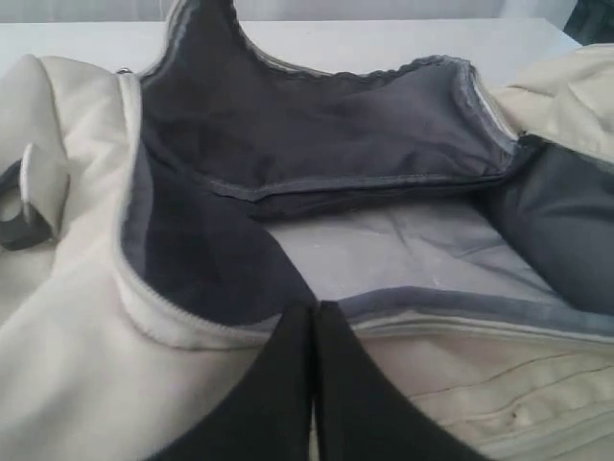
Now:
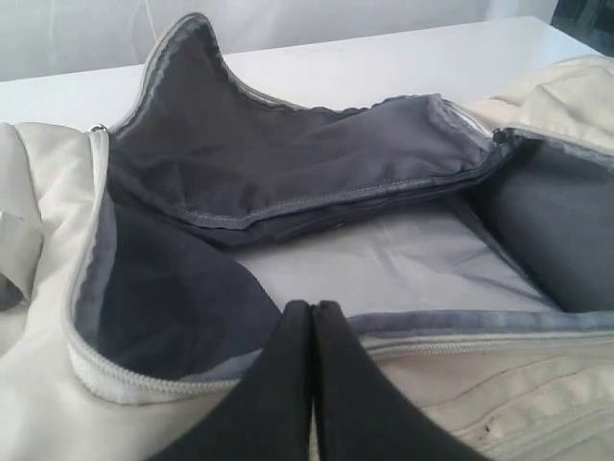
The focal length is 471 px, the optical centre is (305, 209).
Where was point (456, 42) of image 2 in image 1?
[468, 38]
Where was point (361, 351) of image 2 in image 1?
on the gripper
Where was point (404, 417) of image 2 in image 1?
on the gripper
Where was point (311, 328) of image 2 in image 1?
on the gripper
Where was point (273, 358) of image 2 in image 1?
on the gripper
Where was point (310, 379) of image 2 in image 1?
on the gripper
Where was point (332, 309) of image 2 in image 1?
on the gripper
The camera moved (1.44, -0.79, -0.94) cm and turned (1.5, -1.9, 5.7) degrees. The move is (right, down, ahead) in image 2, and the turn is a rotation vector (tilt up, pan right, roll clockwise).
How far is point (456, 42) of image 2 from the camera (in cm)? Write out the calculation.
In image 1: (468, 38)
Lens distortion: small
Without the rotation = (468, 38) rotated by (-1.5, 1.9, -5.7) degrees = (467, 34)
Disparity in x = 467 - 456 = 11 px
Pixels from centre = 467 - 305 = 162 px
Depth = (focal length × move right - pixels from centre × move ahead) / disparity = (471 × 1.44 - 162 × (-0.94)) / 11 = (678.24 - (-152.28)) / 11 = 830.52 / 11 = 75.5 cm
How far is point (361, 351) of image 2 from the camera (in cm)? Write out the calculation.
In image 1: it moves with the camera, so can't triangulate
Depth by eye ≈ 9.1 cm
